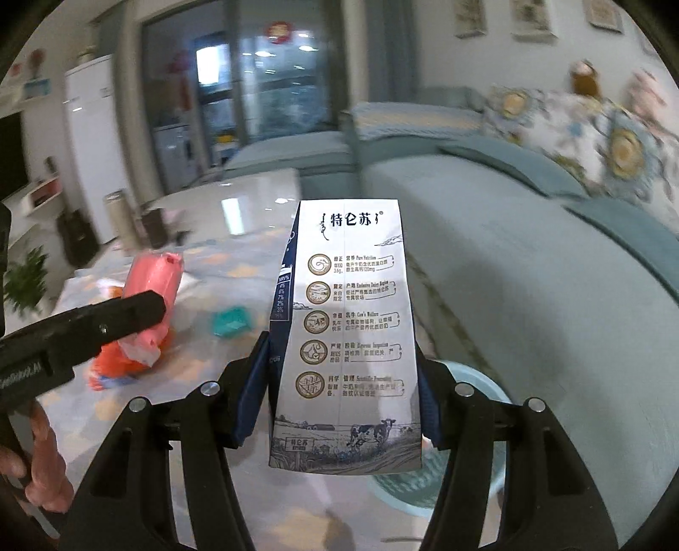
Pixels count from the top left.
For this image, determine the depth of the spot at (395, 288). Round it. The distance between the camera and the spot at (395, 288) comes out to 11 centimetres.
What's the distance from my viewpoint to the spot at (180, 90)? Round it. The spot at (180, 90) is at a depth of 239 centimetres.
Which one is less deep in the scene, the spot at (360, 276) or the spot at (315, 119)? Checking the spot at (360, 276) against the spot at (315, 119), the one with less depth is the spot at (360, 276).
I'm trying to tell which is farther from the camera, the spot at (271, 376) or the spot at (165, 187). Ranking the spot at (271, 376) and the spot at (165, 187) by depth, the farther comes out as the spot at (165, 187).
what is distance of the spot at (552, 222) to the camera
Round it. Looking through the camera, the spot at (552, 222) is about 45 centimetres away.
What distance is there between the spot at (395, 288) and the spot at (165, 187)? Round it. A string stretched from the spot at (395, 288) to the spot at (165, 187) would measure 291 centimetres.
